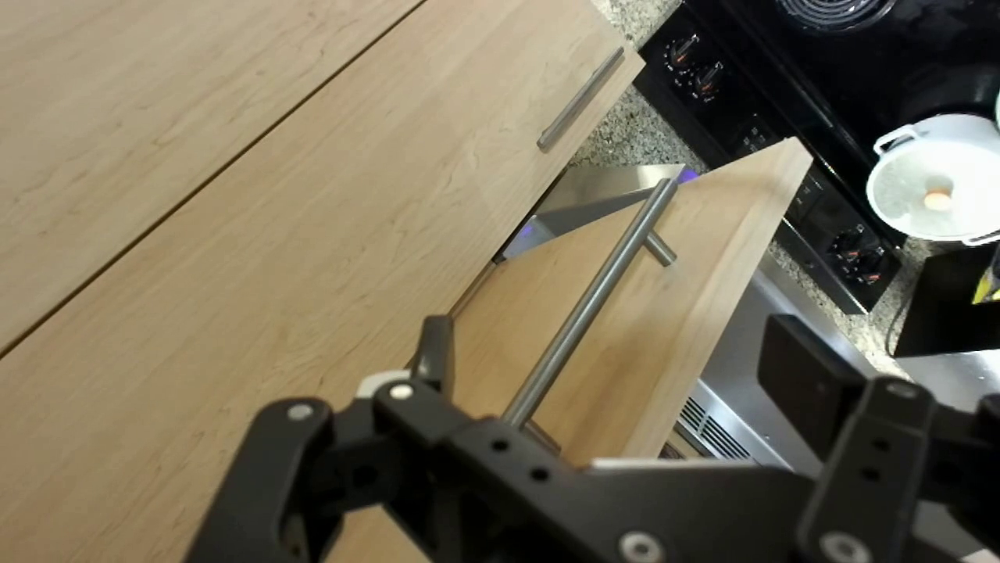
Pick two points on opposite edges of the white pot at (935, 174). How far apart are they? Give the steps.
True size ≈ 25.7 cm
Edge pixels: (933, 117), (933, 239)
Apparent size = 239 − 117 = 122 px
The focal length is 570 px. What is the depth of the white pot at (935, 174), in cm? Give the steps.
Depth = focal length × true size ÷ apparent size = 570 × 25.7 ÷ 122 = 120.1 cm
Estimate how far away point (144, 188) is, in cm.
50.4
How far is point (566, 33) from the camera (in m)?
0.744
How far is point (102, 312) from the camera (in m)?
0.473
